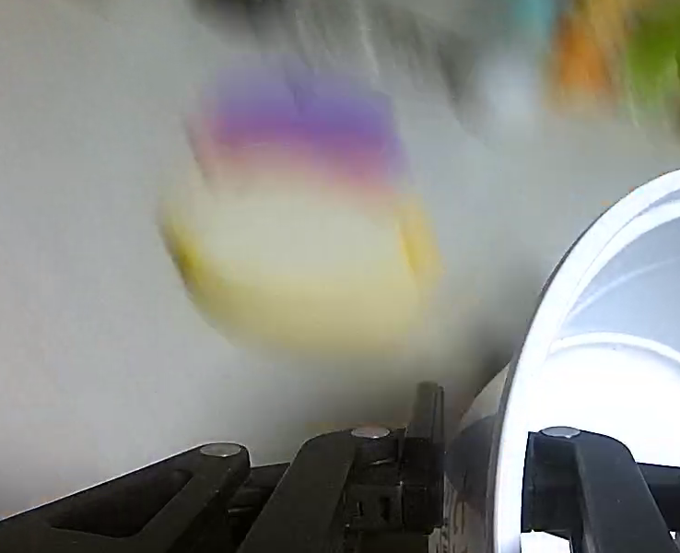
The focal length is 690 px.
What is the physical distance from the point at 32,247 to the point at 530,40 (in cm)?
36.8

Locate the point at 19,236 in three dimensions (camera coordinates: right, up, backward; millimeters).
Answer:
(-138, 15, -272)

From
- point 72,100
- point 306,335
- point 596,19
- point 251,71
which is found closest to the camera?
point 306,335

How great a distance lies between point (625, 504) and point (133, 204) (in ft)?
0.901

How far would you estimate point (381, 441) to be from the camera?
0.342ft

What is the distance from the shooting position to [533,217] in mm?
395

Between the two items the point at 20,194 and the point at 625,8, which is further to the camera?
the point at 625,8

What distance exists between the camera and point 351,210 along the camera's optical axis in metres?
0.336

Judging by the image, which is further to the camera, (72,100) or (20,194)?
(72,100)

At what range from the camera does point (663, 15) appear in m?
0.590

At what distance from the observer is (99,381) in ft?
0.742

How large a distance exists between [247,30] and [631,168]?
1.062ft

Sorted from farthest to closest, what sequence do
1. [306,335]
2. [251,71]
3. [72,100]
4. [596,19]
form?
1. [596,19]
2. [251,71]
3. [72,100]
4. [306,335]

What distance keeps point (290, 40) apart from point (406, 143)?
0.506ft

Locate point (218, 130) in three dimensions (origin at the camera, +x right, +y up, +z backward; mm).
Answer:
(-61, 70, -330)

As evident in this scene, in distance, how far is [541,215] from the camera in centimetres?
40.1

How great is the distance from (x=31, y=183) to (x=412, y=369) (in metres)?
0.195

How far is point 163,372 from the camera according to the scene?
9.35 inches

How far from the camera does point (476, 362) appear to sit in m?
0.282

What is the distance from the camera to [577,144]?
50.9 cm

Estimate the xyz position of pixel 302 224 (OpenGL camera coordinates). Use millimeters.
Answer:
(-17, 24, -317)

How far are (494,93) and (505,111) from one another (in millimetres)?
16

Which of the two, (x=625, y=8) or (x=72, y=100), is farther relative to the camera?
(x=625, y=8)
